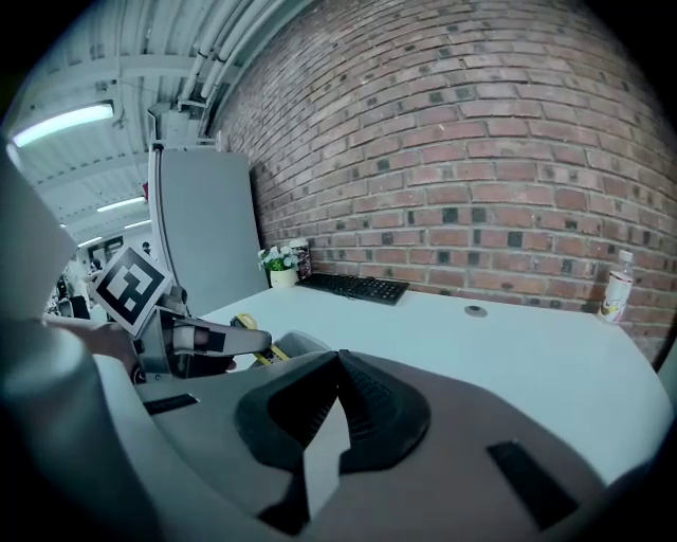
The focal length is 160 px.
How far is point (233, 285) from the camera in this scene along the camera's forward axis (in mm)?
771

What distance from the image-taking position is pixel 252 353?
15.4cm

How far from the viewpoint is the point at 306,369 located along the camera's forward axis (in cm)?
7.8

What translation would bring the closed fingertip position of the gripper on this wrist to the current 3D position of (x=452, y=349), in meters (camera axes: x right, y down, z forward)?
(0.205, 0.085, 0.127)

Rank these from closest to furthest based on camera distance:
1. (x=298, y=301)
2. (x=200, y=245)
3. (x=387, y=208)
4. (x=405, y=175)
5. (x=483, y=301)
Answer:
(x=483, y=301) → (x=405, y=175) → (x=387, y=208) → (x=298, y=301) → (x=200, y=245)

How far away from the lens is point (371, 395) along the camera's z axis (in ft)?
0.228

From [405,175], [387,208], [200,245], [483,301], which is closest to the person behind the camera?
[483,301]

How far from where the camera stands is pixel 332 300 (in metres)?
0.484

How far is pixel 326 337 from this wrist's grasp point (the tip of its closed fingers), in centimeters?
23.5

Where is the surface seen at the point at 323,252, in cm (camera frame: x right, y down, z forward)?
(-7.3, -8.3, 68.3)

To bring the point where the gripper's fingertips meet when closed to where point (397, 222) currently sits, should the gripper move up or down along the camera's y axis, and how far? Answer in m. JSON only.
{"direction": "up", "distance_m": 0.202}

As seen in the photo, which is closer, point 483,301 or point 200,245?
point 483,301

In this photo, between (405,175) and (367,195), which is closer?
(405,175)

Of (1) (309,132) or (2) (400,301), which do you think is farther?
(1) (309,132)

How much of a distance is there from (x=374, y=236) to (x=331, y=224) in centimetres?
18.8

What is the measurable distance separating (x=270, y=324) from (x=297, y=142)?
73.9 centimetres

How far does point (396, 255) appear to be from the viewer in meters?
0.495

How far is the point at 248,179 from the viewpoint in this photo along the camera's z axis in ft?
2.536

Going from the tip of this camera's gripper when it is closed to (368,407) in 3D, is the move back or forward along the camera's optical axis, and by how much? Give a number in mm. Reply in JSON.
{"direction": "back", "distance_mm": 37}

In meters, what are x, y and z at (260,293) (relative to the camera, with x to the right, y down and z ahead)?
(-0.323, 0.090, 0.611)

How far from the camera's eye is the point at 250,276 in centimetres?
85.0

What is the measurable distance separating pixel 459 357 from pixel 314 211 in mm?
662

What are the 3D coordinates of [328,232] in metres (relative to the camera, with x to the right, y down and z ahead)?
(-0.047, -0.159, 0.633)

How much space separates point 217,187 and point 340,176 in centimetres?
64.5

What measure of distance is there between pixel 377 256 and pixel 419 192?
242mm

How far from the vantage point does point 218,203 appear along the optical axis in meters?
0.667

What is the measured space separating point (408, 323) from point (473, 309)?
178mm
